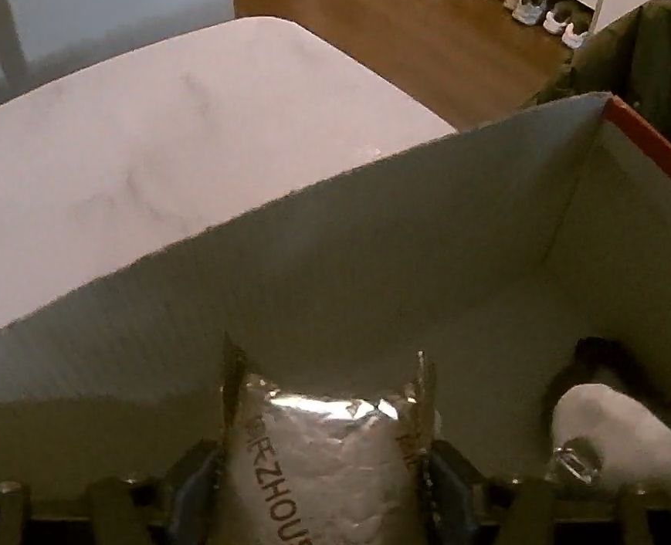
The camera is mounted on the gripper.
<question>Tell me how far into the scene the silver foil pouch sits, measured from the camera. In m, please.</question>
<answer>From the viewpoint of this photo, the silver foil pouch is 0.126 meters away.</answer>
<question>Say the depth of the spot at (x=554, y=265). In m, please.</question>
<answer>Judging by eye, the spot at (x=554, y=265) is 0.275 meters from the camera.</answer>
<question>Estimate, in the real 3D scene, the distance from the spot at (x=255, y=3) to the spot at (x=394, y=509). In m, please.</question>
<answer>A straight line from the spot at (x=255, y=3) to the spot at (x=394, y=509) would be 2.120 meters long.</answer>
